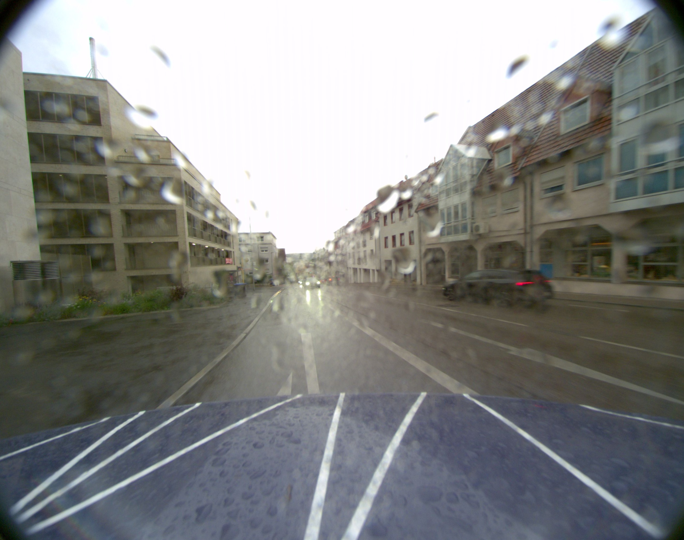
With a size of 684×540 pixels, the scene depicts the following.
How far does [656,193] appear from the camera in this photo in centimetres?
836

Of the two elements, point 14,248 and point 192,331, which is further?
point 14,248

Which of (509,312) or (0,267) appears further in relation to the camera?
(0,267)

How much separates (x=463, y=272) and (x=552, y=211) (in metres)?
9.66

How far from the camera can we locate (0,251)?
36.4 ft

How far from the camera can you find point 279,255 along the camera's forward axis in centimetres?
7931

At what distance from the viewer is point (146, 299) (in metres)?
12.1

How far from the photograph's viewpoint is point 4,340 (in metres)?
7.85

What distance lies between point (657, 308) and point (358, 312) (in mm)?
10098

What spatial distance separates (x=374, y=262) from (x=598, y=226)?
24.4 metres

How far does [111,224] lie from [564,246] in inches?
1305

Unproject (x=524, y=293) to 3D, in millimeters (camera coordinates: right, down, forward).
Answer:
(5967, 668, 7911)

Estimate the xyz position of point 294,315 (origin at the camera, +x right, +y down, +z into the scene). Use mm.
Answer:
(-2014, 1778, 9927)

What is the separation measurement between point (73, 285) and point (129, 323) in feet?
36.2

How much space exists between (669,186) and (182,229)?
28.9 m

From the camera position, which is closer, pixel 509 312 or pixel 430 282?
pixel 509 312

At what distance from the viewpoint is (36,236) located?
13168 mm

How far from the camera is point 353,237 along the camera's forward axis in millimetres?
43883

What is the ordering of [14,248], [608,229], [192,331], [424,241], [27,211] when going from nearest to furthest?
[192,331] → [608,229] → [14,248] → [27,211] → [424,241]

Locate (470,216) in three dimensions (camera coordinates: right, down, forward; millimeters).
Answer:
(8542, -3761, 16085)

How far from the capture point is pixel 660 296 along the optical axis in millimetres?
8844

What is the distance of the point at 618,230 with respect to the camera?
9.78 metres

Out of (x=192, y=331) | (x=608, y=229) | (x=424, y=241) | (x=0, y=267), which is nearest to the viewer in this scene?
(x=192, y=331)
